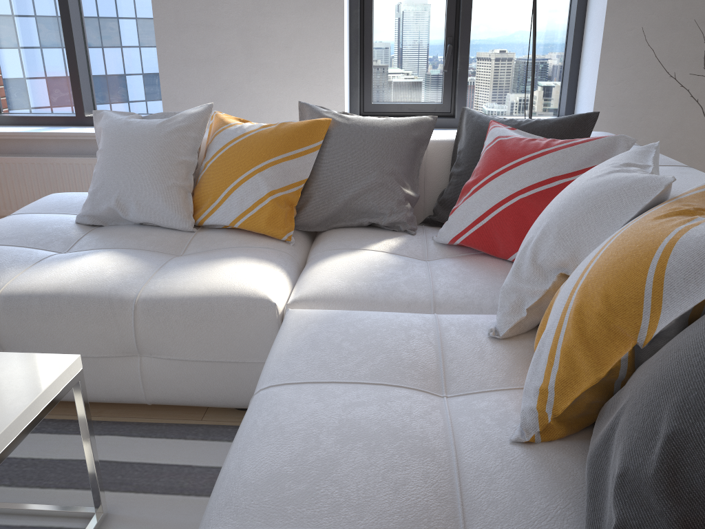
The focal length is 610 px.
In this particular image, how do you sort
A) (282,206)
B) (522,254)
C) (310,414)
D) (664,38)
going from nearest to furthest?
(310,414) → (522,254) → (282,206) → (664,38)

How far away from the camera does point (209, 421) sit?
1.86 metres

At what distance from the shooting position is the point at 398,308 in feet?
5.49

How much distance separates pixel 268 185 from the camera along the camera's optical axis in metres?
2.15

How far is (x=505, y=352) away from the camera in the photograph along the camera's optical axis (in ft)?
4.43

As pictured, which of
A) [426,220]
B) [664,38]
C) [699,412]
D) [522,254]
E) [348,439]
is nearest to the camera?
[699,412]

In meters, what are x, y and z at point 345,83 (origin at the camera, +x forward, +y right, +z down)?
(3.30, -0.04, -0.98)

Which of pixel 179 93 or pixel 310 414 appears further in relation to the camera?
pixel 179 93

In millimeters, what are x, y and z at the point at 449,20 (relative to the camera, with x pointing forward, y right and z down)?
(3471, 554, -1388)

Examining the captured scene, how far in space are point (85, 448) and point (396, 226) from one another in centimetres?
126

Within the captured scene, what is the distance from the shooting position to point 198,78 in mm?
3274

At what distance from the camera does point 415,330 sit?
57.2 inches

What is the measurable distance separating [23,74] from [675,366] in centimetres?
410

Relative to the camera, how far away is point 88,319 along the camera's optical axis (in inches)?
67.9

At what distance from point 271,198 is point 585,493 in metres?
1.49

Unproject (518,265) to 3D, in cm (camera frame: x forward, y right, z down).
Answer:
(143, 39, 0)

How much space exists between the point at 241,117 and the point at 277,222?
140 centimetres

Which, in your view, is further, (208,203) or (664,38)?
(664,38)

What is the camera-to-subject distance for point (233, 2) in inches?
123

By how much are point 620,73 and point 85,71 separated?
3.06m

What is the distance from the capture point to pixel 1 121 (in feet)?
12.4

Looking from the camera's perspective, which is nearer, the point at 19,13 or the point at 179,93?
the point at 179,93

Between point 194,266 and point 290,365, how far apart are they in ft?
2.23
